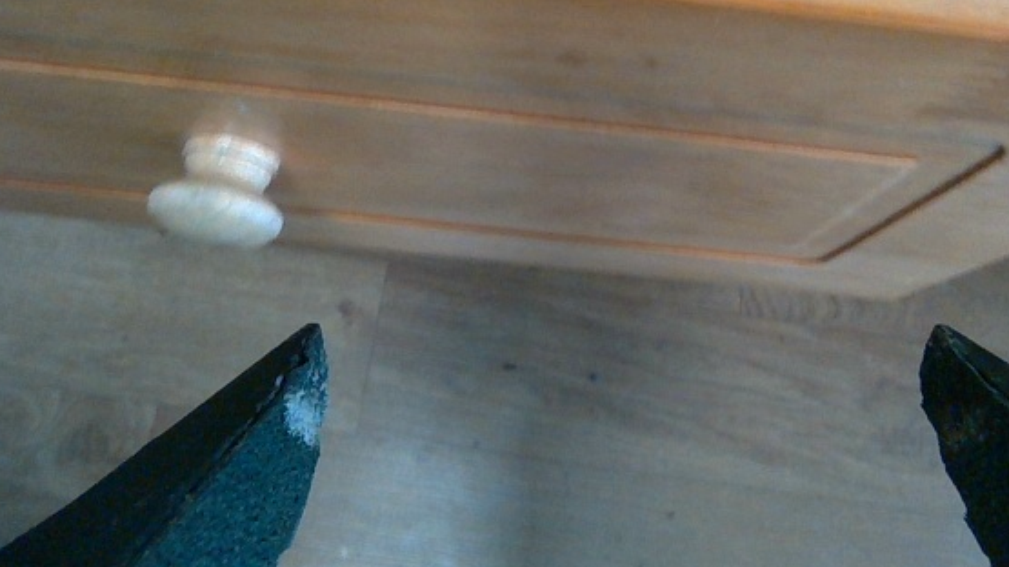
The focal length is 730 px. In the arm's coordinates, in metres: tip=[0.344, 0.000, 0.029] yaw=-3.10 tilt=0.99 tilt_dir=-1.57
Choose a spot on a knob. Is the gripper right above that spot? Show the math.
Knob: pixel (219, 208)
Where the gripper would land: (521, 493)
Offset right in the image ≈ -0.070 m
Offset up in the image ≈ 0.031 m
Image right, in the arm's axes = (cos(yaw), sin(yaw)) = (cos(-3.10), sin(-3.10)) = (-0.999, -0.042)
Image up, in the arm's axes = (-sin(yaw), cos(yaw)) = (0.042, -0.999)
Move = offset right × image right + offset up × image up = -0.070 × (-0.999, -0.042) + 0.031 × (0.042, -0.999) = (0.071, -0.028) m
Goal = tip + move = (0.344, 0.000) + (0.071, -0.028) = (0.415, -0.028) m
Length of the move = √(0.071² + (-0.028)²) = 0.076 m
Lined up (within 0.02 m)? 0.076 ≥ 0.02, so no
